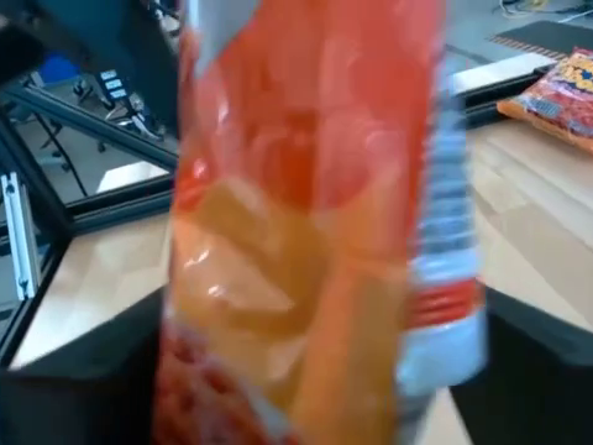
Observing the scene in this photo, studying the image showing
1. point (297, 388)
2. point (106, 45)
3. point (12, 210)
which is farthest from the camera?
point (12, 210)

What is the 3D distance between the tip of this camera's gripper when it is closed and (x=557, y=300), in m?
0.269

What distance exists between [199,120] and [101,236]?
0.497 meters

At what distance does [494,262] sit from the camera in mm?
342

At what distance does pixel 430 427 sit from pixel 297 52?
25.0 cm

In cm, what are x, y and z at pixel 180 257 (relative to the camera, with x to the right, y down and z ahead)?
(-2.0, 0.6, 6.8)

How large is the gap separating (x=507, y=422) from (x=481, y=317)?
2.0 centimetres

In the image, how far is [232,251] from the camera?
6.6cm

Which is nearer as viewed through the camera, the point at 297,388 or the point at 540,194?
the point at 297,388

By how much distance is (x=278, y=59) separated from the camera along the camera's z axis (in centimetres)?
6.5

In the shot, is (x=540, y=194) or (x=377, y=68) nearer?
(x=377, y=68)

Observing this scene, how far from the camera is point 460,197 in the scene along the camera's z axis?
7.1 cm

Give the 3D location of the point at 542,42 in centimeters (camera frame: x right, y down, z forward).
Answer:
(168.6, -123.5, 286.1)

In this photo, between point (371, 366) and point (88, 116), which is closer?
point (371, 366)

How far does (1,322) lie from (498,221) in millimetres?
510

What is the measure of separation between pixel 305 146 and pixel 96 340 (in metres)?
0.047

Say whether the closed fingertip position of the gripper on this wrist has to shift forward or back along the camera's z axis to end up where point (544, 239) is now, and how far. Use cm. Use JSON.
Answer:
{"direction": "forward", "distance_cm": 24.2}

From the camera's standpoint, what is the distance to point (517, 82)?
1.842 feet

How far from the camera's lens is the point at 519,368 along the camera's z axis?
0.070m

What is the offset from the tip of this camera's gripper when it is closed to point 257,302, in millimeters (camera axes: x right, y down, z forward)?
(-9, -6, -45)

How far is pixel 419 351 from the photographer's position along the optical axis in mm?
67

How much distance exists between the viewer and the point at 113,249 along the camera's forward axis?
0.478 m

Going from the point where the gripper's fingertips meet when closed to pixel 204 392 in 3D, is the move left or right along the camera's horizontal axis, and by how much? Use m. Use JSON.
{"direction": "left", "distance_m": 0.018}

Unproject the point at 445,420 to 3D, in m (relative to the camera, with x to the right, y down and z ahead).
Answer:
(0.089, 0.120, 0.248)

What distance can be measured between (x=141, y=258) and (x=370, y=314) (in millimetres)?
429

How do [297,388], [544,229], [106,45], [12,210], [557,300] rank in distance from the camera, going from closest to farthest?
[297,388] → [106,45] → [557,300] → [544,229] → [12,210]

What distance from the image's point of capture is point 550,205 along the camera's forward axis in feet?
1.260
